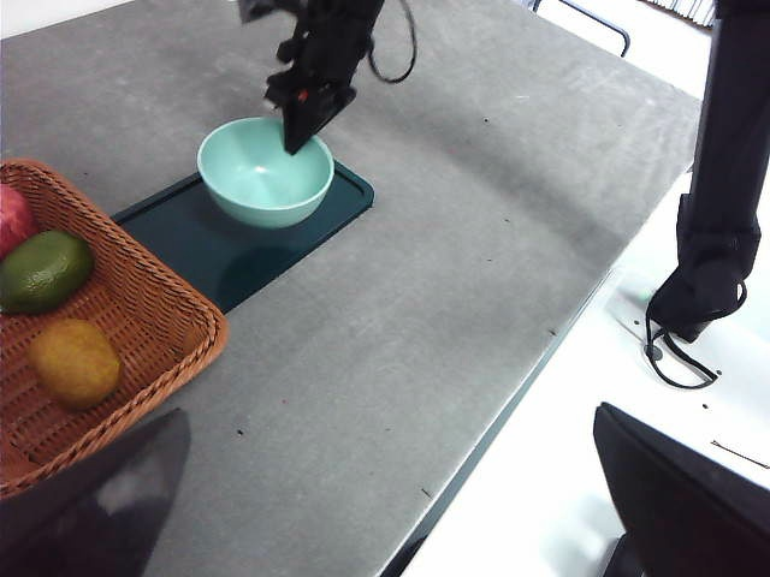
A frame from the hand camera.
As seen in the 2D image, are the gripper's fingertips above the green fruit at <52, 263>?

No.

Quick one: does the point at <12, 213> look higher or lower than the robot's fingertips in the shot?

The point at <12, 213> is higher in the shot.

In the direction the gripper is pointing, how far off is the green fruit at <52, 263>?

I'd say 321 mm.

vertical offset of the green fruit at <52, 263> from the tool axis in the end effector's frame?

Move 66 mm down.

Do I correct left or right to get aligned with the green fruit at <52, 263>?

left

